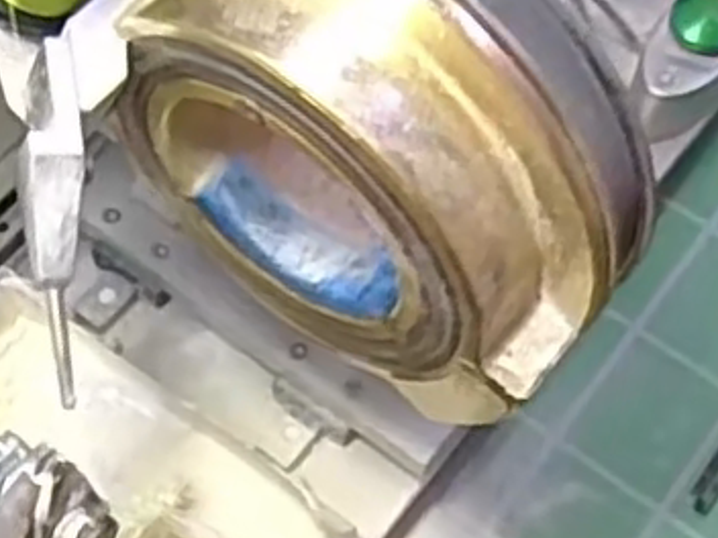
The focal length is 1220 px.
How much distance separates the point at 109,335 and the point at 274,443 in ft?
0.21

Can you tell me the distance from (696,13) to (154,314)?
0.637 ft

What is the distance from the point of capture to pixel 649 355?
1.284 feet

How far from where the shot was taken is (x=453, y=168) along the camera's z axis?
0.21 m

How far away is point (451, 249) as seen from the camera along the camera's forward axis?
0.21 m

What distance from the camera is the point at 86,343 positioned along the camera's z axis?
0.36 m

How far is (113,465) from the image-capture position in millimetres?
348

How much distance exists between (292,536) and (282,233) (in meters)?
0.11

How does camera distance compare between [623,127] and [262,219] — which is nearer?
[623,127]

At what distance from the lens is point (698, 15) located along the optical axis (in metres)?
0.39

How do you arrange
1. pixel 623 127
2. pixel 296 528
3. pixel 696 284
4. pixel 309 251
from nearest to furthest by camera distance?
pixel 623 127
pixel 309 251
pixel 296 528
pixel 696 284

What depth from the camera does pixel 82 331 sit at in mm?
361

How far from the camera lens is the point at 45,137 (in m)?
0.22

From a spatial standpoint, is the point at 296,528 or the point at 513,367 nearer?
the point at 513,367

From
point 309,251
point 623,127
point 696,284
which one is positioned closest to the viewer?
point 623,127

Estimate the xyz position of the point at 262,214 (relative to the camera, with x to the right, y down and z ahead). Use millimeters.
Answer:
(-21, -12, 268)

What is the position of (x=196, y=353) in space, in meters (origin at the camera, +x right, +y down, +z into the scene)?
(-0.049, 0.025, 0.364)

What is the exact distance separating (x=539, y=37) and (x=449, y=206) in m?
0.03

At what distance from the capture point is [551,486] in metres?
0.37

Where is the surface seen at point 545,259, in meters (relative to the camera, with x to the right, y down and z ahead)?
(0.035, -0.002, 0.231)

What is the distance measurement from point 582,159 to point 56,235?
9.4 cm

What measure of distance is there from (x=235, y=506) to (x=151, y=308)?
68 mm
